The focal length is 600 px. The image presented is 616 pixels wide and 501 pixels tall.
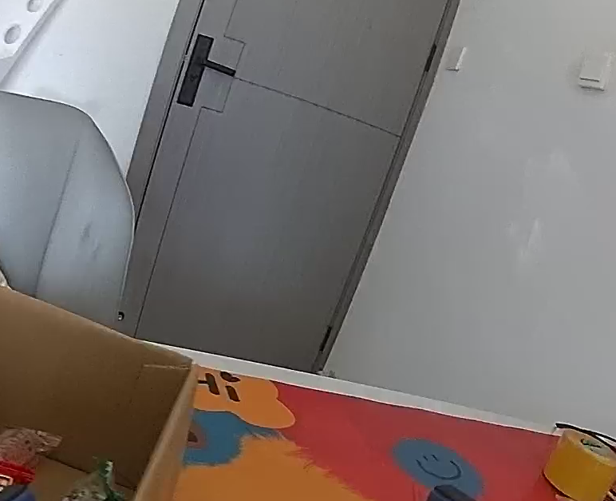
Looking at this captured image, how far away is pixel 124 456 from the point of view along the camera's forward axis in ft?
1.03

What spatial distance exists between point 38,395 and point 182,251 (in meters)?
1.65

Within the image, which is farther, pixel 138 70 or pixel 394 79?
pixel 394 79

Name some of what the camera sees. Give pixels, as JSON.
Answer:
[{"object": "open cardboard box", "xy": [152, 446]}]

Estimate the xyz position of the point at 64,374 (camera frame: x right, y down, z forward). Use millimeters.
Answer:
(-134, 66, 304)

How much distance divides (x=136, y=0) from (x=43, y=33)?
11.82 inches

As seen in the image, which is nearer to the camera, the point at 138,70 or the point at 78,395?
the point at 78,395

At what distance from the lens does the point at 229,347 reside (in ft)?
6.85

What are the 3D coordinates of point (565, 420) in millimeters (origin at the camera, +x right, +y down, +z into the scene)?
(512, 309, 1053)

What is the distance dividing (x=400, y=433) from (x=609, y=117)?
95.9cm

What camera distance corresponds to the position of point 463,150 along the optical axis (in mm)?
1685

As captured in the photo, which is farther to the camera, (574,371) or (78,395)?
(574,371)

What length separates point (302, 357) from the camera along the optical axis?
2178mm

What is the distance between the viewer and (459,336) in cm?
146.9

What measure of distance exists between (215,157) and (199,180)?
9.3 cm

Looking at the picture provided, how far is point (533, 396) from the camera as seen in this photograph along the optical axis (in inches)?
45.70

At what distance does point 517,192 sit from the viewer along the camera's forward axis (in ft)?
4.62

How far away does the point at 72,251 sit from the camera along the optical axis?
0.89 meters
